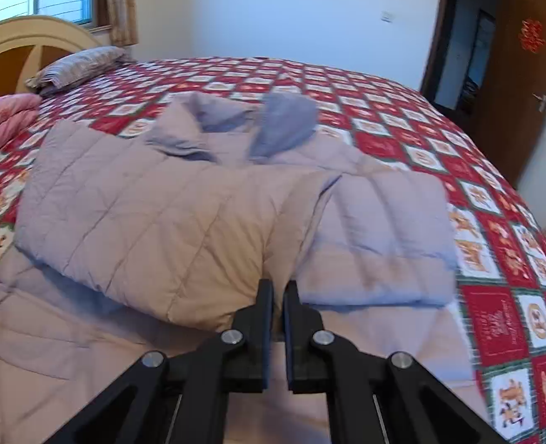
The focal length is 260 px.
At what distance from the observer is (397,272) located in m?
0.185

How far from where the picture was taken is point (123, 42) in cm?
129.7

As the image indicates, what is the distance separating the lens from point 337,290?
6.82 inches

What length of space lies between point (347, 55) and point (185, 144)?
2.015 m

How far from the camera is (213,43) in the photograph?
170.4 centimetres

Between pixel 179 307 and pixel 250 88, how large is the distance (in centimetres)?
66.8

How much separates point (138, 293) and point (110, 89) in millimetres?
943

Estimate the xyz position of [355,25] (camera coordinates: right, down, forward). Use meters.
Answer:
(0.651, -1.565, 1.512)

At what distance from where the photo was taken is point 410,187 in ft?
0.821

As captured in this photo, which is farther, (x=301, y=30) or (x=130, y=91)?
(x=301, y=30)

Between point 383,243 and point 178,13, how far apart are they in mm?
2354

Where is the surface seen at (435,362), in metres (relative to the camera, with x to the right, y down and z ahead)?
(0.117, 0.102, 0.136)

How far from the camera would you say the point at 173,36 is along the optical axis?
5.378ft

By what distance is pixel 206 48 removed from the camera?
1.730 m

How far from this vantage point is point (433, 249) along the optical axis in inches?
7.73

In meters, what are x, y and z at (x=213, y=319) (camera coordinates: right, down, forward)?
(-0.028, 0.046, 0.111)

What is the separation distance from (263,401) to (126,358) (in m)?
0.092

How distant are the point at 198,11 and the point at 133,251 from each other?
2279mm

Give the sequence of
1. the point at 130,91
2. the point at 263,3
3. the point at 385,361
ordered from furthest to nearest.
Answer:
the point at 263,3 → the point at 130,91 → the point at 385,361

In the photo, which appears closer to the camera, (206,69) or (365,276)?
(365,276)

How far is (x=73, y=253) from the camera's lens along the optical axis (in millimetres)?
118

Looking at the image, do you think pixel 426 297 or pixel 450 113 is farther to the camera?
pixel 450 113

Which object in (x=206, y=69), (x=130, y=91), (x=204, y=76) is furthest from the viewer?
(x=206, y=69)
